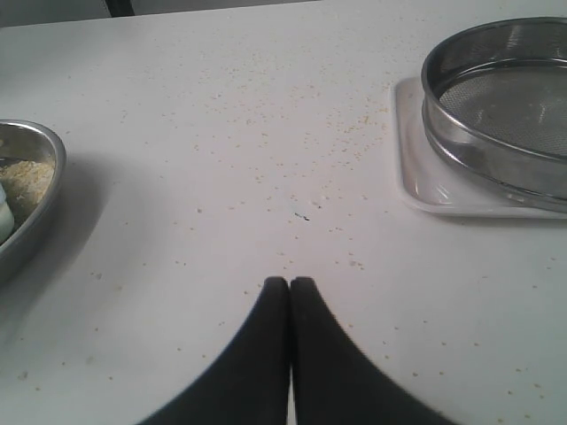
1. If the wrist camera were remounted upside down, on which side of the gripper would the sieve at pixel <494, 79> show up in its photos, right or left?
left
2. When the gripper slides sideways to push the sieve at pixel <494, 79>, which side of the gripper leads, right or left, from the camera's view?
right
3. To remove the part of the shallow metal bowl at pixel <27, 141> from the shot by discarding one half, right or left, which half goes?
left
